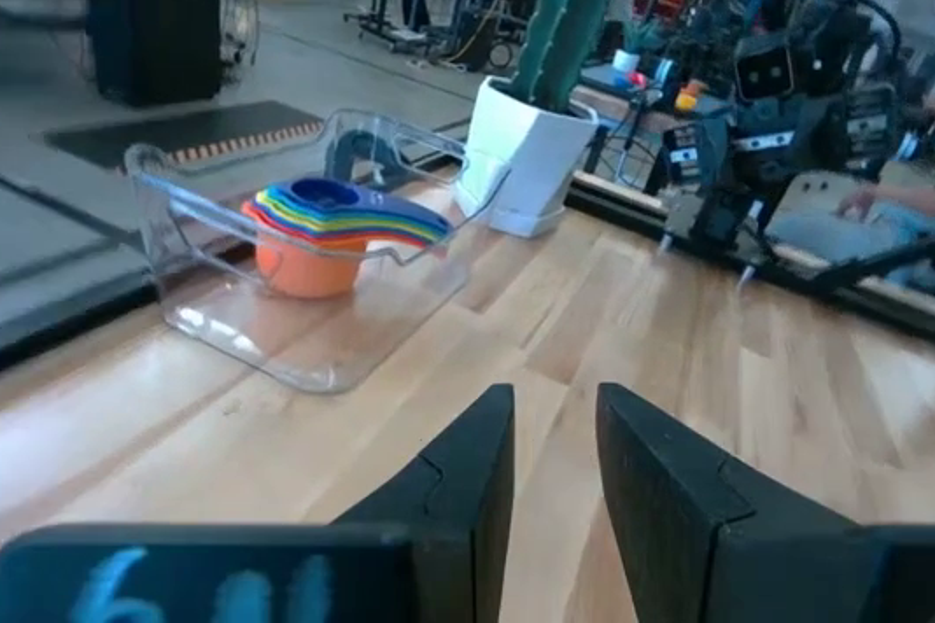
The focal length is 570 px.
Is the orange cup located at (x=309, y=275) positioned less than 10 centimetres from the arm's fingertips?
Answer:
No.
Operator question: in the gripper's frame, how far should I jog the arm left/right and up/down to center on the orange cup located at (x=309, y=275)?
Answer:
Left by 16.0 centimetres and down by 6.2 centimetres.
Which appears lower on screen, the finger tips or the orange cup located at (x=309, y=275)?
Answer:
The finger tips.
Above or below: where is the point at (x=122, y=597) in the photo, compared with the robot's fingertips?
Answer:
Below.
